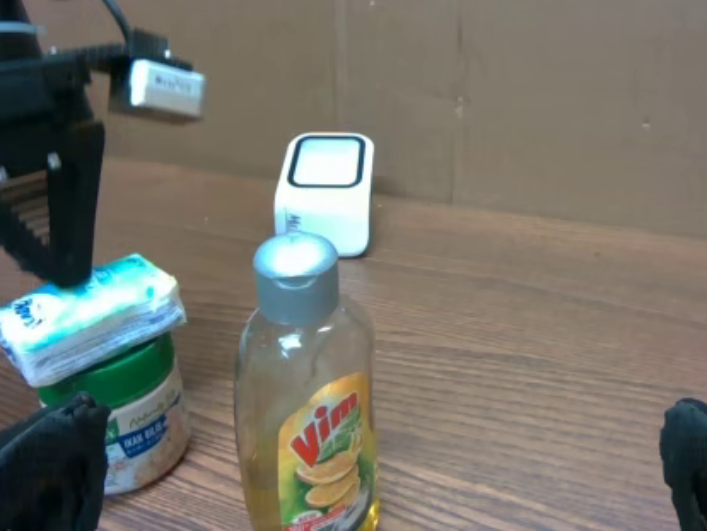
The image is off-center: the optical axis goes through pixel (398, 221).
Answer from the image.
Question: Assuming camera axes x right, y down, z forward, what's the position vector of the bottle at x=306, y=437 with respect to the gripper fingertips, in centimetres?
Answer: [-3.6, 5.2, 12.6]

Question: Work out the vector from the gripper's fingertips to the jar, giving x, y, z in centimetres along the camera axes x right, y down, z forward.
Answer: [-12.9, 4.4, 17.4]

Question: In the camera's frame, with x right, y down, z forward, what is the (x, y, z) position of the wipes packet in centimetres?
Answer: [-14.7, 4.7, 24.5]

